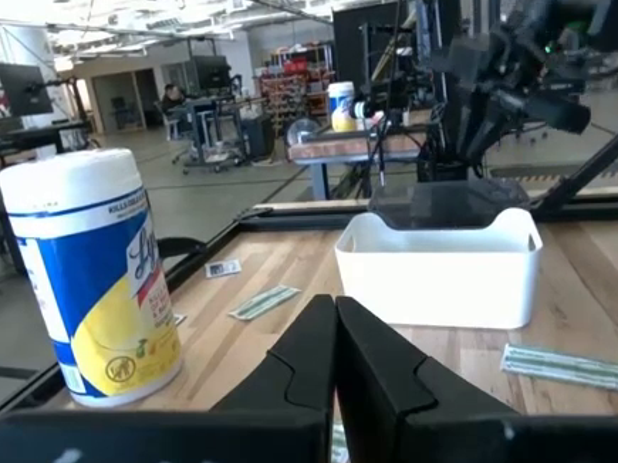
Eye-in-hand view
[request] Compute the depth of the surface at (85,361) in camera coordinates. Give it in feet.
[reply] Approx. 1.2 feet
[request] I need to know: is the surface at (378,34) over 5 feet from the camera?
[reply] Yes
[request] Taking the surface at (279,189) as the reference, how far behind it is the surface at (58,19) in depth? Give it in feet.
[reply] Approx. 2.8 feet
[request] Would you say the surface at (168,71) lies more than 30 feet from where the camera is?
[reply] No
[request] Which one's further back, the surface at (497,233) or the surface at (70,182)?
[reply] The surface at (497,233)
[request] Report the point-to-point distance between the surface at (70,182) and the surface at (85,361). Give it in feet.
[reply] Approx. 0.5 feet
[request] what's the real distance the surface at (58,19) to the surface at (279,189)
Give it in feet.
[reply] Approx. 10.1 feet
